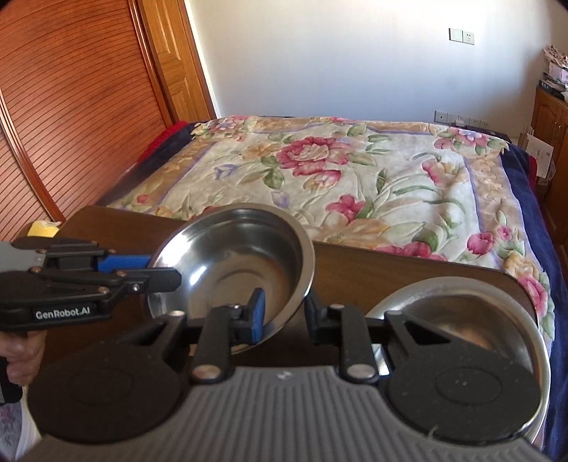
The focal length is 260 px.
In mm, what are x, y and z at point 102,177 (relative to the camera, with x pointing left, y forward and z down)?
(723, 829, -219)

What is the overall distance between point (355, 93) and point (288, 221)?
1745 millimetres

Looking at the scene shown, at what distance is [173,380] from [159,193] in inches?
34.98

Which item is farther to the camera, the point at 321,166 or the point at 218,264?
the point at 321,166

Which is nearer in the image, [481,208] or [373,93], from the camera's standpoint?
[481,208]

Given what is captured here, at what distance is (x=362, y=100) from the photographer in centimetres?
157.2

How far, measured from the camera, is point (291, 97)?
1751 mm

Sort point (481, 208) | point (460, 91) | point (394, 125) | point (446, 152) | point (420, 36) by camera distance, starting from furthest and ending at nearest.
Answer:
1. point (460, 91)
2. point (420, 36)
3. point (394, 125)
4. point (446, 152)
5. point (481, 208)

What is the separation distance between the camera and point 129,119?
0.877 m

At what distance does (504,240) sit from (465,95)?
52.11 inches

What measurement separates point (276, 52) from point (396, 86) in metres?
0.853

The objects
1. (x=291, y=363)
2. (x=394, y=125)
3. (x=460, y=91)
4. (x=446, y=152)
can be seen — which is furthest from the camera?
(x=460, y=91)

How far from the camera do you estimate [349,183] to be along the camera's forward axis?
729 millimetres

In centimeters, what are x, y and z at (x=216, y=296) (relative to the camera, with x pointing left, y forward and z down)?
(4.7, 17.0, 4.3)

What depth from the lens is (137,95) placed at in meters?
0.876

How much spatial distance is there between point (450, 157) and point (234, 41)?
66.58 inches

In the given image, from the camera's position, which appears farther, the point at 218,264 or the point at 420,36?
the point at 420,36

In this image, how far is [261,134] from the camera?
1081mm

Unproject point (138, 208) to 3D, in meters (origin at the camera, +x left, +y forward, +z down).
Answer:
(0.489, 0.763, -0.080)

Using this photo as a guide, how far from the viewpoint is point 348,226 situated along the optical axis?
612 millimetres

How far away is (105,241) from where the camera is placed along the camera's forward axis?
29.1 centimetres

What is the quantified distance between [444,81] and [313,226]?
4.782 ft

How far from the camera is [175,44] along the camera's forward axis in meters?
1.448
